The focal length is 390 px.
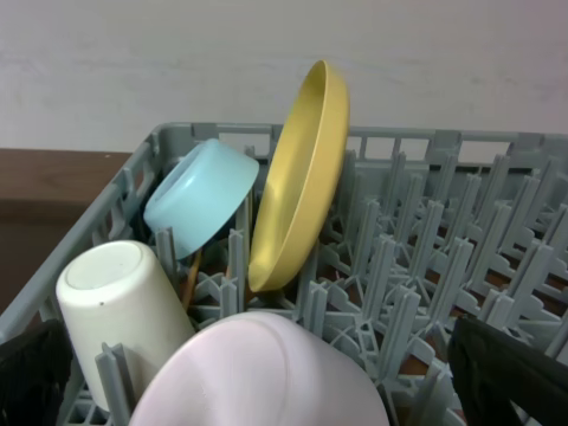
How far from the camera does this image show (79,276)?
0.21 metres

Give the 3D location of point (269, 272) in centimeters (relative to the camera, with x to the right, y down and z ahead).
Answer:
(-1.0, 4.0, 25.7)

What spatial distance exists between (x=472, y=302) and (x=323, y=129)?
207 millimetres

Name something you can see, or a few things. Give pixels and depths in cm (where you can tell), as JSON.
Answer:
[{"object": "white bowl", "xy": [268, 367], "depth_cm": 15.5}, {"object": "plate", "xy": [298, 178]}]

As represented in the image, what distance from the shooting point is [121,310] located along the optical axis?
0.656ft

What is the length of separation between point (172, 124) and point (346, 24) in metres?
0.28

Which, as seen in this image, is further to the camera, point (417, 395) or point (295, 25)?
point (295, 25)

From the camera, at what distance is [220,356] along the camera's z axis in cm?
17.5

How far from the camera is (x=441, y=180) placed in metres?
0.45

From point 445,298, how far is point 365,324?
0.06m

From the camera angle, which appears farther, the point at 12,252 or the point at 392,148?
the point at 392,148

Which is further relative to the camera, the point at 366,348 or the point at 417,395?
the point at 366,348

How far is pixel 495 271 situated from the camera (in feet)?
1.26

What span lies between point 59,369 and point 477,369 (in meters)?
0.10

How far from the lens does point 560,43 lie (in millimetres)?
550

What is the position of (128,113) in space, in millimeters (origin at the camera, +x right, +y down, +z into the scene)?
(-244, -157, 581)

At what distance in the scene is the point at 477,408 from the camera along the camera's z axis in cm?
8.6

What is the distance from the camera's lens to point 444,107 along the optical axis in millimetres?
589
